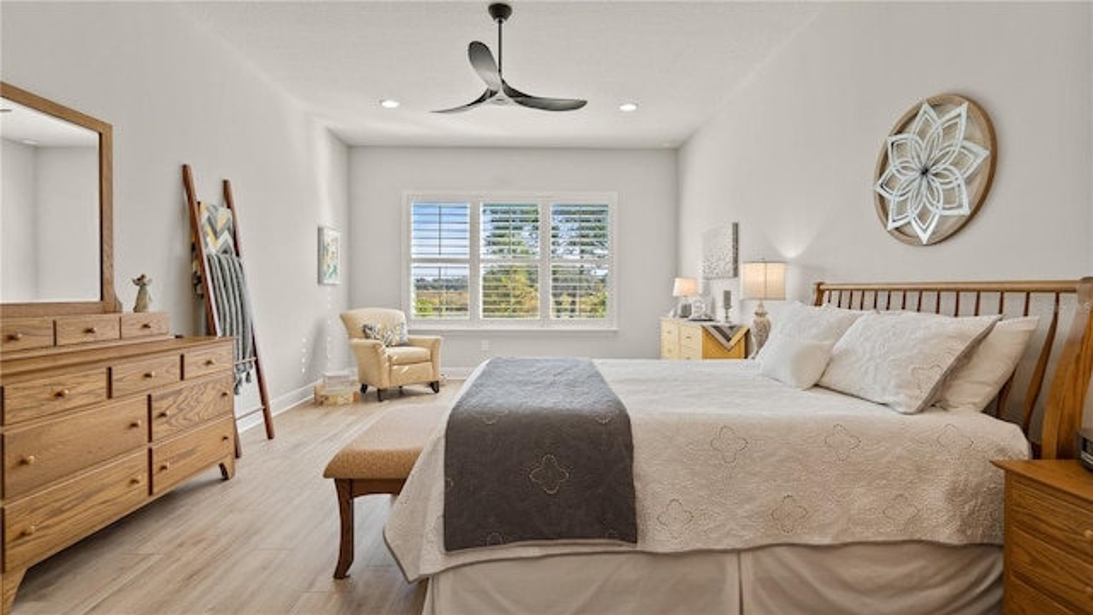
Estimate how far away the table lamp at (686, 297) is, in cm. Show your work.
Endpoints: (685, 276), (685, 318)
Actual span ≈ 41.5 cm
Span in the image = 318 − 276 = 42 px
Focal length ≈ 540 px
Depth = focal length × actual span ÷ span in the image = 540 × 41.5 ÷ 42 = 533.6 cm
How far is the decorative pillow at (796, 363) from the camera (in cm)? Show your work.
Endpoints: (759, 358), (830, 358)
Actual span ≈ 29.9 cm
Span in the image = 830 − 759 = 71 px
Depth = focal length × actual span ÷ span in the image = 540 × 29.9 ÷ 71 = 227.4 cm
